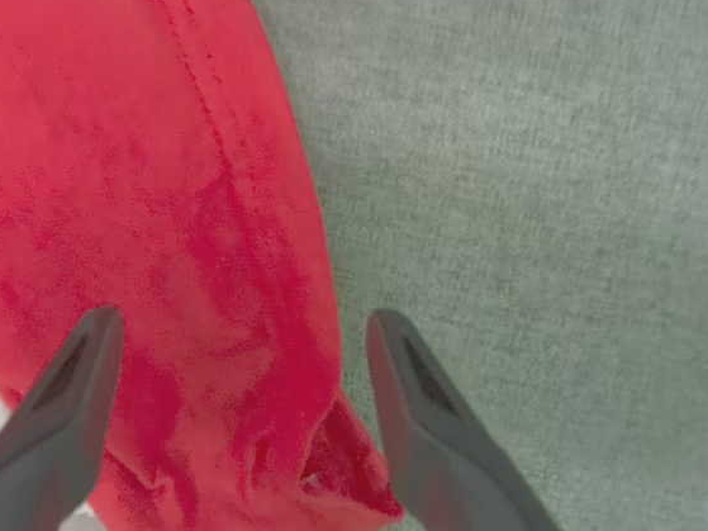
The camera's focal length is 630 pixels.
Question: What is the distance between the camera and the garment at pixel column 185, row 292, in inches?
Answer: 5.0 inches

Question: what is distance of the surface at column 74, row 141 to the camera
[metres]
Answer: 0.119 metres

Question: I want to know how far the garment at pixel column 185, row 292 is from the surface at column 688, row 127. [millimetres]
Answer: 105 millimetres

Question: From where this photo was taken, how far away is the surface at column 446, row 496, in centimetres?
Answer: 8.0 centimetres

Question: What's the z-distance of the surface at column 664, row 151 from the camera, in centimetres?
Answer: 13.5 centimetres

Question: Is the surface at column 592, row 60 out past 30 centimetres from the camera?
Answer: no

